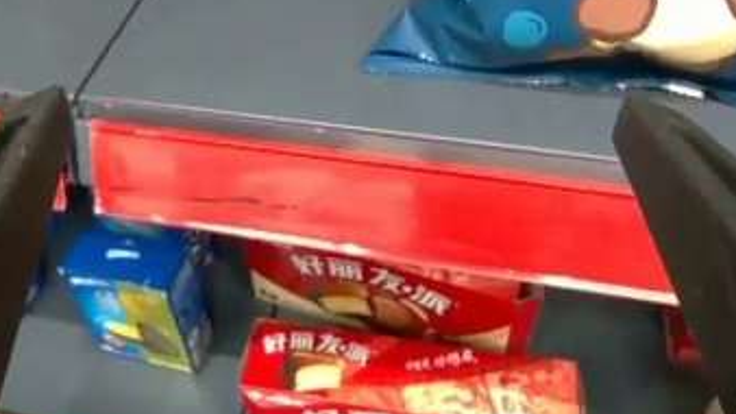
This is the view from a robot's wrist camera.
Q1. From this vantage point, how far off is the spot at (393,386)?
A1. Approx. 21.2 in

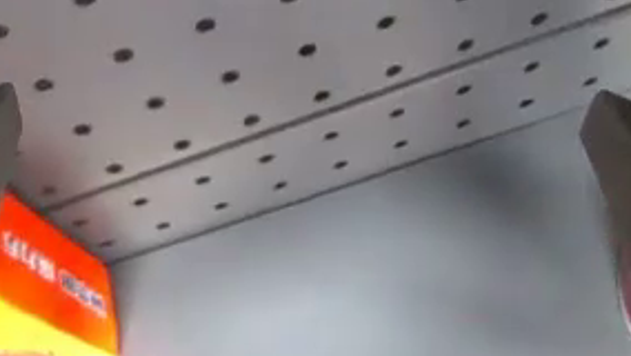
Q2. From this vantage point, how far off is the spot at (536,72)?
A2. Approx. 10.5 in

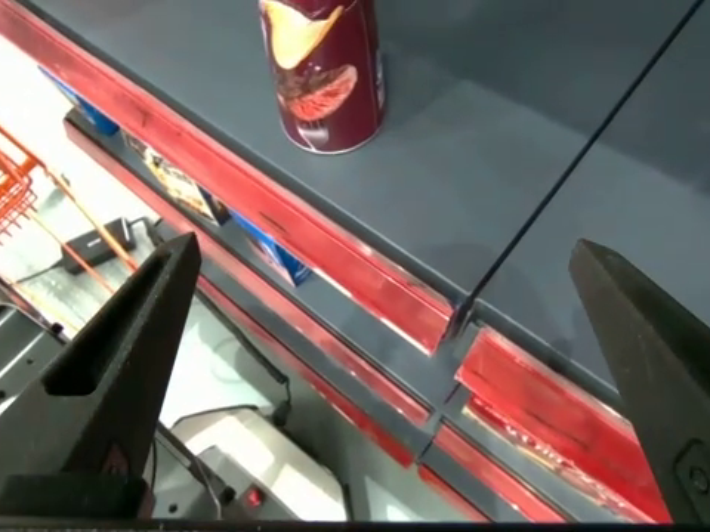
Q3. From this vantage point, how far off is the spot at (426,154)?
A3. Approx. 11.9 in

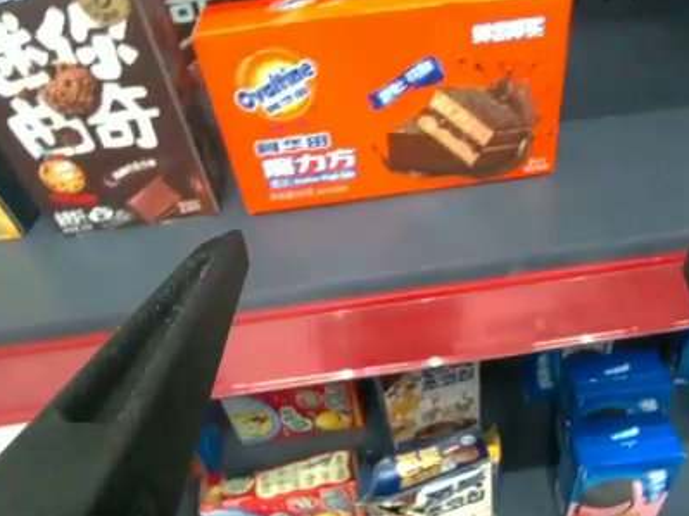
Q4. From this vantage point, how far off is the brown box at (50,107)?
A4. Approx. 11.4 in

